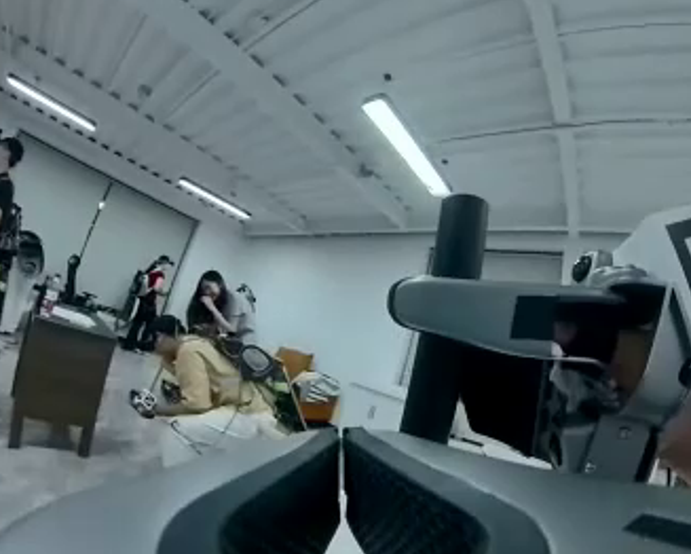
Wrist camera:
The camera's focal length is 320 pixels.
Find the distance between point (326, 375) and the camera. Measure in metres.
Roughly 3.944 m

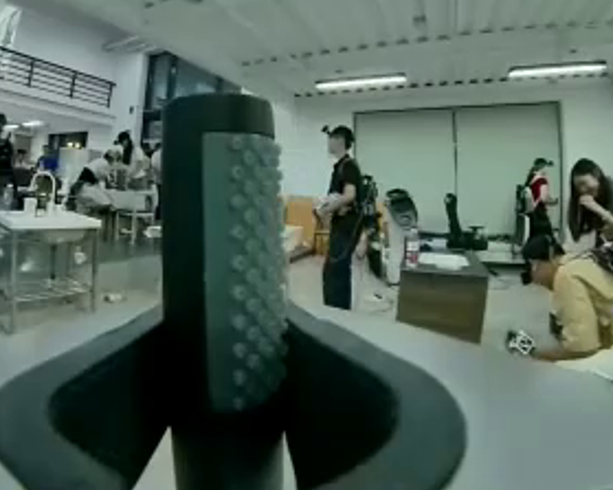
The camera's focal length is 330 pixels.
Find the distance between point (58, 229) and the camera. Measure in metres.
Roughly 1.967 m

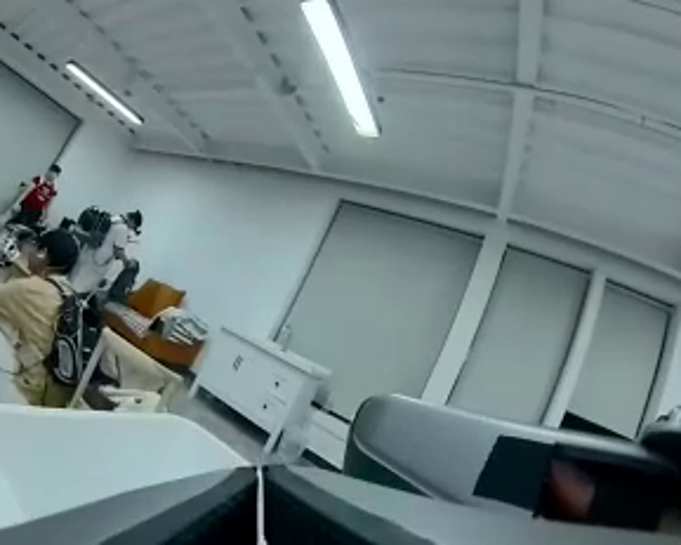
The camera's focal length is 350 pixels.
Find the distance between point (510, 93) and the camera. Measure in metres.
Roughly 2.218 m

